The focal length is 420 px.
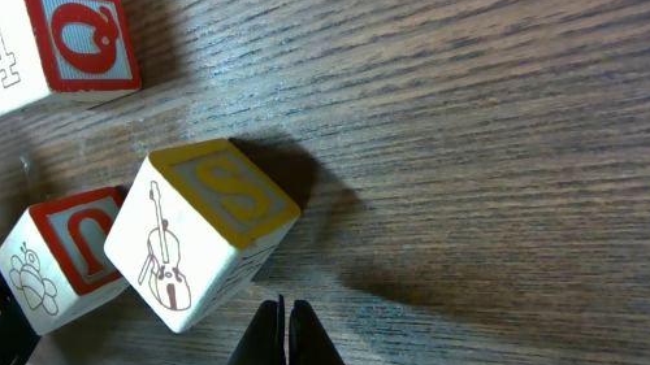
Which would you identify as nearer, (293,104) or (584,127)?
(584,127)

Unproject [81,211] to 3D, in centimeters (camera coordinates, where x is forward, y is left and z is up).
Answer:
(12.1, 7.3, -0.9)

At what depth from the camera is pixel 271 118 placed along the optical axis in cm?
10.5

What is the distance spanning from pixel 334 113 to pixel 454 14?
32mm

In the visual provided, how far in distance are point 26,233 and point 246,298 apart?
65 millimetres

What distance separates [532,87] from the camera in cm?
8.1

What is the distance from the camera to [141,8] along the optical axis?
114mm

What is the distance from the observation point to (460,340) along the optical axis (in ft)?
0.323

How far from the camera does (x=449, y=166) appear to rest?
0.297 feet

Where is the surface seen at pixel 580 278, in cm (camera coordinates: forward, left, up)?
(8.6, -4.8, -1.8)

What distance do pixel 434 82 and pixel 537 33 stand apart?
0.020 metres

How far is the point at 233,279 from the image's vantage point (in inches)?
3.86

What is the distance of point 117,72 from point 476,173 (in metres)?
0.096

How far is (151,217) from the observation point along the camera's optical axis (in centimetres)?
8.8

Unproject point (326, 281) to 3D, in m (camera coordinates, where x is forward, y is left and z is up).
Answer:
(0.109, 0.000, -0.025)

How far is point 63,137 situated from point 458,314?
0.452 ft

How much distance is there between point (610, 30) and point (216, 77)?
0.084 meters

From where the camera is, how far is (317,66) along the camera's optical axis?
97 mm

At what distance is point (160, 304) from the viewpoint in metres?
0.092
